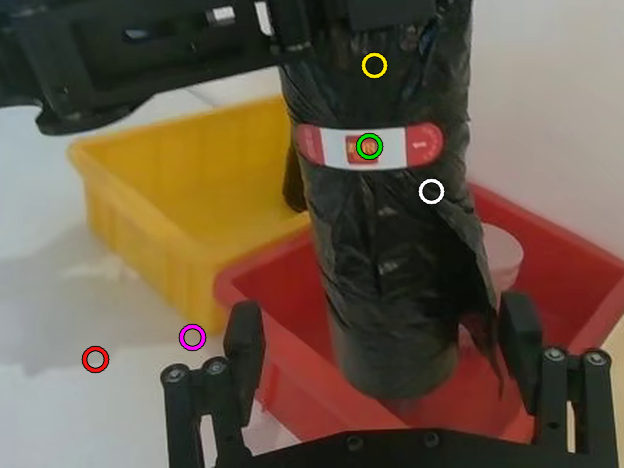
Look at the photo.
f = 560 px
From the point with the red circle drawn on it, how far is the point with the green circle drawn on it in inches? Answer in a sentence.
Going straight from the point with the red circle drawn on it to the point with the green circle drawn on it covers 11in.
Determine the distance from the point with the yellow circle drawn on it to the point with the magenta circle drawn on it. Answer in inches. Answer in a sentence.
The segment joining the point with the yellow circle drawn on it and the point with the magenta circle drawn on it has a length of 12in.
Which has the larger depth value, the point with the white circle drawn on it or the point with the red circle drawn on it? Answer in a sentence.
Of the point with the white circle drawn on it and the point with the red circle drawn on it, the one farther from the camera is the point with the red circle drawn on it.
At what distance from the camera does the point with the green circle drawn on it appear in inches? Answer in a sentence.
Relative to the camera, the point with the green circle drawn on it sits at a depth of 5in.
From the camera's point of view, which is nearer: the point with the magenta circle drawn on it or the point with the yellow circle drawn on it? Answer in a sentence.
Comparing how far the point with the magenta circle drawn on it and the point with the yellow circle drawn on it are from the camera, the nearer is the point with the yellow circle drawn on it.
